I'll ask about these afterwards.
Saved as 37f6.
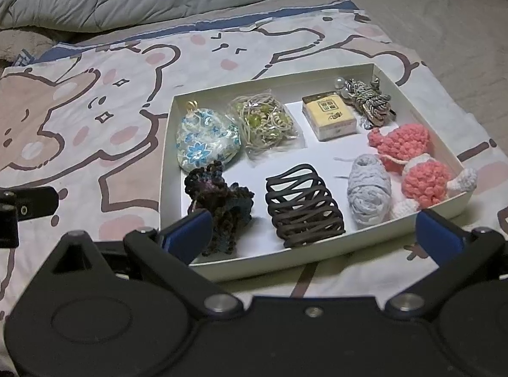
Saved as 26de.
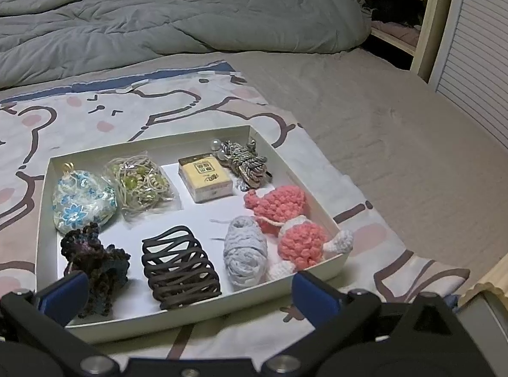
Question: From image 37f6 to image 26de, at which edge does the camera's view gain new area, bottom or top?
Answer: Top

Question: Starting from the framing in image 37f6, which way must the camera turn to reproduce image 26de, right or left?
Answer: Right

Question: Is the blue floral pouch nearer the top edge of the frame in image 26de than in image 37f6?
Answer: No

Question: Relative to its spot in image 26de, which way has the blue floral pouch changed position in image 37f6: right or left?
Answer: Right

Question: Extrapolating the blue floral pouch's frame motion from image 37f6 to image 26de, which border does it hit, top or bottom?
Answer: Bottom

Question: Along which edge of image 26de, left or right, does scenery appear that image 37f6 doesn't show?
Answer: Right

